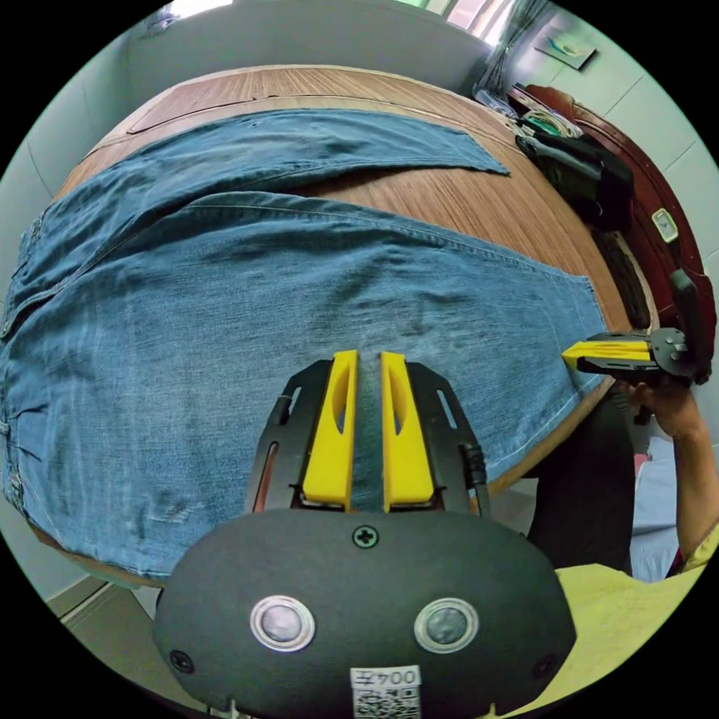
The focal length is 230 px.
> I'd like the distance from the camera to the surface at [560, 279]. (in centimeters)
Maybe 27 cm.
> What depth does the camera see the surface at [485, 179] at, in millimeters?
313 mm or so.
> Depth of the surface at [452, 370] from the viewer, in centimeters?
Depth: 18 cm.
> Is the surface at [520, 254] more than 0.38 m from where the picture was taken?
No
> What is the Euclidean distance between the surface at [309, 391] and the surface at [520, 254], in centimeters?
Roughly 33 cm.
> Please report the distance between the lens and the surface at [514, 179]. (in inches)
Roughly 15 in from the viewpoint.
